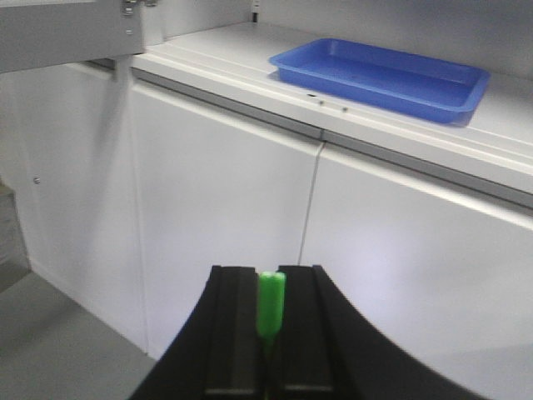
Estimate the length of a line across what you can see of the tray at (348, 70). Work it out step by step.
Real size ≈ 33.2 cm
Opposite edges: (277, 55), (479, 99)
Size in the image = sqrt((479 - 277)^2 + (99 - 55)^2) = 207 px
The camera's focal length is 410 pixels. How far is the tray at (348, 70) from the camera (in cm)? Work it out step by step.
Depth = focal length * real size / size in the image = 410 * 33.2 / 207 = 65.8 cm
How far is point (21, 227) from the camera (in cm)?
141.3
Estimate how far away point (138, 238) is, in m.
1.037
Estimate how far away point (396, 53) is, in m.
0.806
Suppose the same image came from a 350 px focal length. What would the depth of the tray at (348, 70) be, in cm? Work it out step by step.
Depth = focal length * real size / size in the image = 350 * 33.2 / 207 = 56.1 cm
